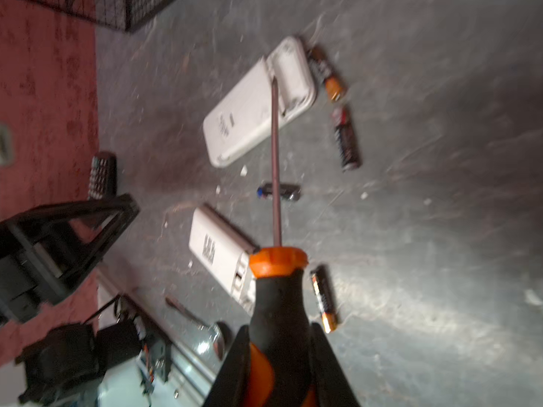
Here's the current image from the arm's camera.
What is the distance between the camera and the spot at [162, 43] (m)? The depth is 0.351 meters.
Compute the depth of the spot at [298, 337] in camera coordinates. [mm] The camera is 71 millimeters from the spot at [298, 337].
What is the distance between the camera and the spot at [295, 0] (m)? The spot at [295, 0] sits about 0.198 meters away.
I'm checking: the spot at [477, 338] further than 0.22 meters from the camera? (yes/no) no
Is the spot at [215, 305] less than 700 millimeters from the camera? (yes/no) yes
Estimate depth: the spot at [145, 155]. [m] 0.415 meters.
